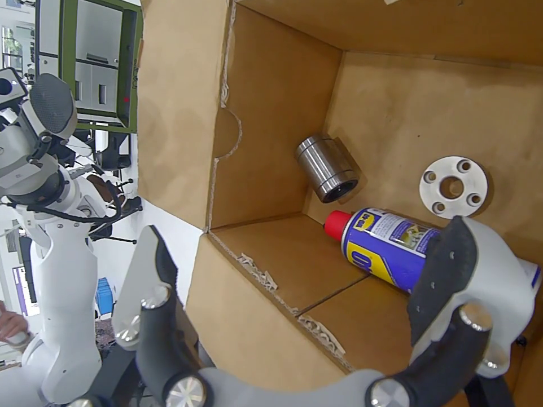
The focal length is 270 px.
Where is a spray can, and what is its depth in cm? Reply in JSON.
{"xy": [384, 243], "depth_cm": 24.9}
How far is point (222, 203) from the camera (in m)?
0.32
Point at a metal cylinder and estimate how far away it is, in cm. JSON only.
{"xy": [319, 156], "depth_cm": 31.8}
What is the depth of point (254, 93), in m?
0.29
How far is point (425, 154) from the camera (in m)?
0.27
